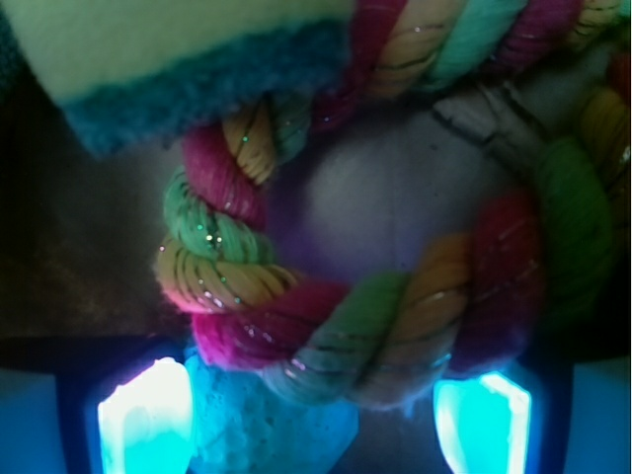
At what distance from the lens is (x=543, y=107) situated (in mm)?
72

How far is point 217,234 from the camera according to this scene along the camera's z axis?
72 mm

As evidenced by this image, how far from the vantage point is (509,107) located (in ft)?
0.242

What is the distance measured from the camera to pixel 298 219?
0.089m
